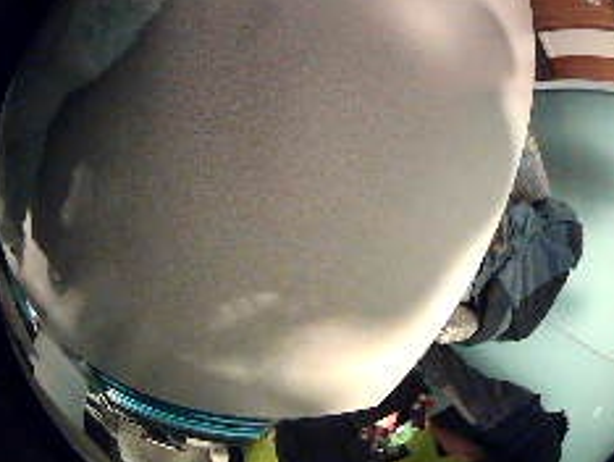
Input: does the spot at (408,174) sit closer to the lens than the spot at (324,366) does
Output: yes
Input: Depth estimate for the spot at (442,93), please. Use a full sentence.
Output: The camera's distance to the spot at (442,93) comes out to 0.073 metres.
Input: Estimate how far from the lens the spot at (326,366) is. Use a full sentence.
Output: Measured from the camera, the spot at (326,366) is 0.115 metres away.
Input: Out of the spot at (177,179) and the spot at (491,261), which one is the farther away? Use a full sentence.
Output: Of the spot at (177,179) and the spot at (491,261), the camera is farther from the spot at (491,261).
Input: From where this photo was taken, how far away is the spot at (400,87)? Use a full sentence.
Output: The distance from the camera to the spot at (400,87) is 0.069 metres.
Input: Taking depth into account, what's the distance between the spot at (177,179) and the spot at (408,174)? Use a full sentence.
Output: Taking depth into account, the spot at (177,179) and the spot at (408,174) are 0.099 metres apart.
